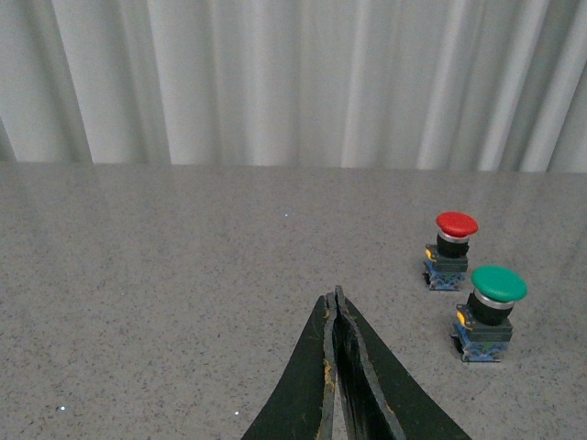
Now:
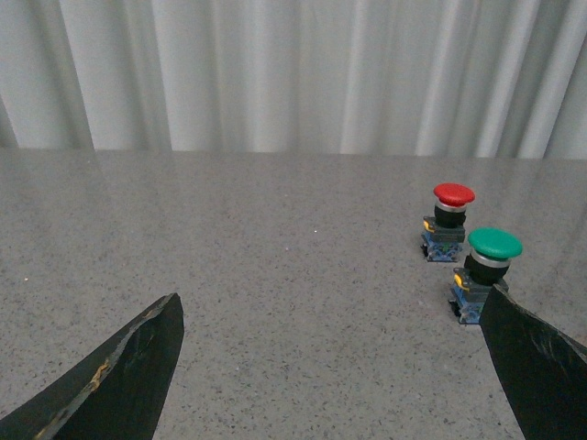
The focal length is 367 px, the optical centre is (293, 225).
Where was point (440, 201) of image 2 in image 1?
[443, 231]
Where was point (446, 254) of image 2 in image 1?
[448, 283]
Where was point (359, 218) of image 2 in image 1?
[361, 241]
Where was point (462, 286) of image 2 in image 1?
[465, 325]
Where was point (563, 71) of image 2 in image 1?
[567, 85]
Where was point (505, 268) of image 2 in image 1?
[509, 309]
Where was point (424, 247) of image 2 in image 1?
[426, 275]
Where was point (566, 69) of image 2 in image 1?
[570, 83]
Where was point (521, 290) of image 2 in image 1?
[525, 322]
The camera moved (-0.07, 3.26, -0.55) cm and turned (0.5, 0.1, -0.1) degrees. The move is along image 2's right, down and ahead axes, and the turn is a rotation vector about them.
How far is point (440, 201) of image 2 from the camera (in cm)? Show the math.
Match in image 1: (443, 231)
Lens distortion: small
With the camera's turn undone = (443, 231) rotated by (-0.5, -0.1, 0.1) degrees = (442, 234)
Parallax in y = 234 - 201 = 33 px
Pixels from centre = 234 - 225 = 9 px
Depth = (focal length * move down - pixels from centre * move ahead) / parallax = (367 * 3.26 - 9 * (-0.55)) / 33 = (1196.42 - (-4.95)) / 33 = 1201.37 / 33 = 36.4 cm
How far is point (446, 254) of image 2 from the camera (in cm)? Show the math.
Match in image 1: (448, 283)
Lens distortion: small
With the camera's turn undone = (448, 283) rotated by (-0.5, -0.1, 0.1) degrees = (447, 287)
Parallax in y = 287 - 254 = 33 px
Pixels from centre = 287 - 225 = 62 px
Depth = (focal length * move down - pixels from centre * move ahead) / parallax = (367 * 3.26 - 62 * (-0.55)) / 33 = (1196.42 - (-34.1)) / 33 = 1230.52 / 33 = 37.3 cm
